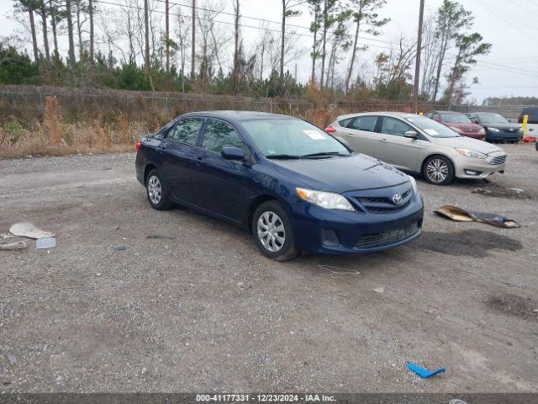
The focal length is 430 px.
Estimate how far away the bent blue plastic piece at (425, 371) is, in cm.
303.6
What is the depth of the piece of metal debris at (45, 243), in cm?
519.5
